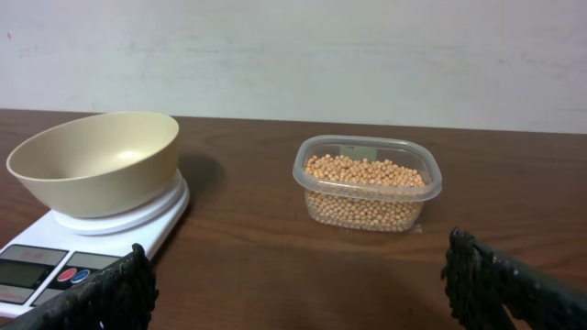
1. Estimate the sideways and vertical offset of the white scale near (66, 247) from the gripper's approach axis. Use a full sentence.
To line the gripper up with the white scale near (66, 247) in its own frame, it should move 23.1 cm left and 13.2 cm down.
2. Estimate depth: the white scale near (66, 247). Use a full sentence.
In this image, the depth of the white scale is roughly 30.2 cm.
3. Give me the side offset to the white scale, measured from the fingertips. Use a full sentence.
In the left-right direction, the white scale is displaced from the claw by 23.1 cm left.
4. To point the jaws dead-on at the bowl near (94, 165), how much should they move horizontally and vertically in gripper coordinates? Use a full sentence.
The in-plane displacement from the gripper axis to the bowl near (94, 165) amounts to 25.9 cm left and 9.3 cm down.
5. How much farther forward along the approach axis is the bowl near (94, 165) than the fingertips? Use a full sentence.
To be level with the bowl near (94, 165), the gripper must still advance 27.8 cm.
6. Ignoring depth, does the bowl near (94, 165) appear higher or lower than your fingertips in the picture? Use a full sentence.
The bowl near (94, 165) is higher in the picture.
